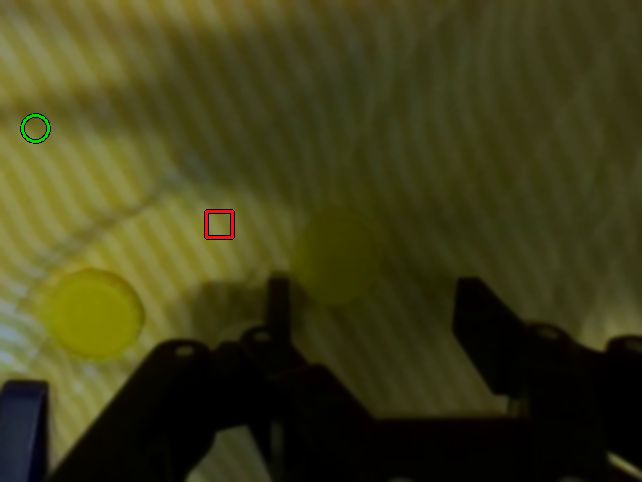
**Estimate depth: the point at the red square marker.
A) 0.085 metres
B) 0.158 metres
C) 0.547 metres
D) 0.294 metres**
B)

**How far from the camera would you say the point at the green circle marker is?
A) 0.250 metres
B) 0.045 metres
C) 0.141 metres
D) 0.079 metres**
C)

